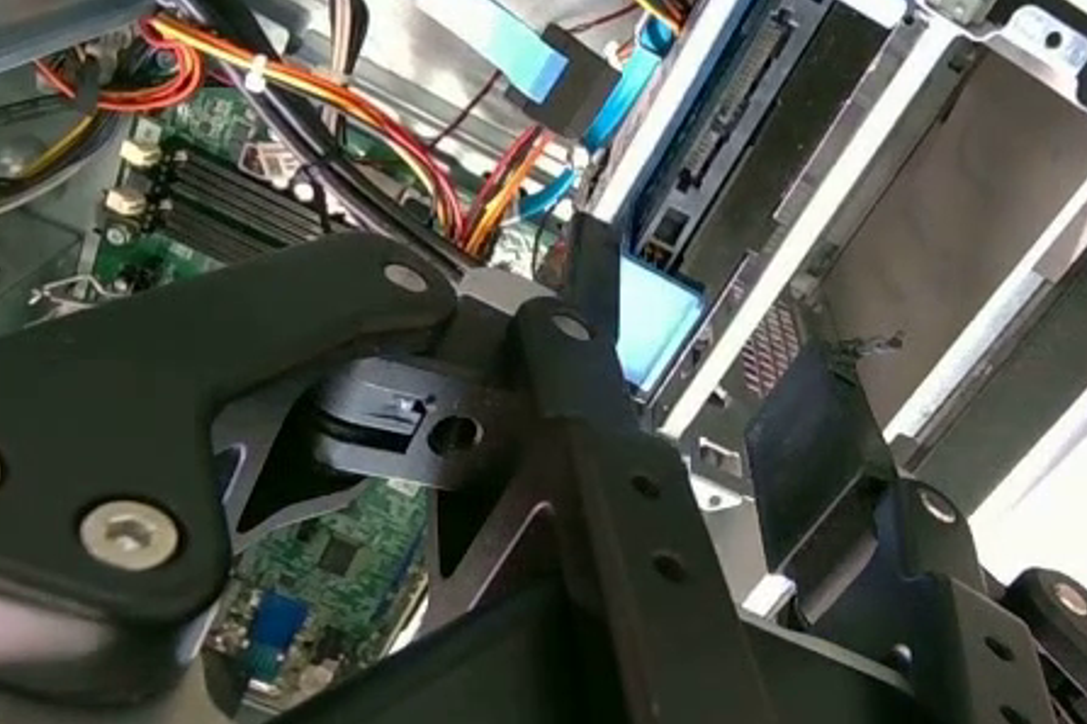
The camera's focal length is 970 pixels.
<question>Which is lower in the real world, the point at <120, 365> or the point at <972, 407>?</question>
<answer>The point at <972, 407></answer>
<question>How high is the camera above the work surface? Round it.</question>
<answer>Roughly 14 inches</answer>
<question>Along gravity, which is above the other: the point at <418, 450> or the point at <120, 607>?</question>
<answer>The point at <120, 607></answer>
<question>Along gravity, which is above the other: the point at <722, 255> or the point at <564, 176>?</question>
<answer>The point at <722, 255></answer>
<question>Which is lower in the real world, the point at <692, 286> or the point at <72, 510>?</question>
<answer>The point at <692, 286></answer>
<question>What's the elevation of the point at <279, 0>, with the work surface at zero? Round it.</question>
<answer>Roughly 0 inches</answer>
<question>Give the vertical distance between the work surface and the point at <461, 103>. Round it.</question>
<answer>Roughly 0 inches</answer>
